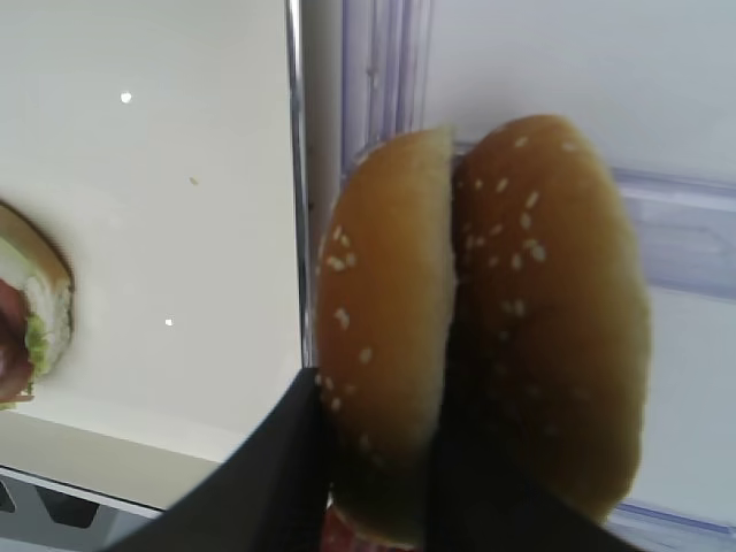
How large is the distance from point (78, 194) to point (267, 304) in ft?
0.254

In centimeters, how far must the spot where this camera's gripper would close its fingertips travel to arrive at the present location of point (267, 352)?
11.0

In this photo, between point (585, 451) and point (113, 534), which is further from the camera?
point (113, 534)

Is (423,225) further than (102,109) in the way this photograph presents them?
No

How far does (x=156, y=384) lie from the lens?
0.248m

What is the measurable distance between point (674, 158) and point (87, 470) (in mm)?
276

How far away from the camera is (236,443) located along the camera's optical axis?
0.257 metres

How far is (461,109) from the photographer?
15.4 cm

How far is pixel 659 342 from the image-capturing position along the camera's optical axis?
0.579 ft

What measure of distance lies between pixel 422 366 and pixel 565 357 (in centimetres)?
2.4

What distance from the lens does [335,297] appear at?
0.091m

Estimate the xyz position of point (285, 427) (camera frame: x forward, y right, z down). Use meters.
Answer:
(0.091, -0.014, 0.027)

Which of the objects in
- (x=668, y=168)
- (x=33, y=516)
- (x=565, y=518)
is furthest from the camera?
(x=33, y=516)

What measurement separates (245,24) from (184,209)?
6.8cm

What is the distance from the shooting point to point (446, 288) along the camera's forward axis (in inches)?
3.50

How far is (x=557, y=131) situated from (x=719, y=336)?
0.347 ft

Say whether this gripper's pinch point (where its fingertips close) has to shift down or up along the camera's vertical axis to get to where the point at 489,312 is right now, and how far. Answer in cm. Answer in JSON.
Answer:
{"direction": "up", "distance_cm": 2.3}

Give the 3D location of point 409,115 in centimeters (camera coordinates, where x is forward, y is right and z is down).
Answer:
(15.8, 1.1, -4.0)

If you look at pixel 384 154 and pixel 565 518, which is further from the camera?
pixel 384 154

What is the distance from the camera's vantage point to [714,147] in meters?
0.143

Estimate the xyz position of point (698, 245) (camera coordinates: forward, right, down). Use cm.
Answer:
(15.7, 9.1, -0.4)

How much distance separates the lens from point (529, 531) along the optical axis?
65 millimetres

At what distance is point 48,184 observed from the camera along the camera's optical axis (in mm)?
204

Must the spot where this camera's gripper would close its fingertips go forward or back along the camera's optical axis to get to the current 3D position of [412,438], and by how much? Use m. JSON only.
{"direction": "back", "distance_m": 0.031}

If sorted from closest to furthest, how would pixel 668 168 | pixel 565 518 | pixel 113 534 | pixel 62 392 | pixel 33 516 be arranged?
pixel 565 518 → pixel 668 168 → pixel 62 392 → pixel 33 516 → pixel 113 534

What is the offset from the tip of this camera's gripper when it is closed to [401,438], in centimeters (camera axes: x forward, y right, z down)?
(-3.1, 0.5, -0.5)

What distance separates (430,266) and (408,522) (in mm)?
44
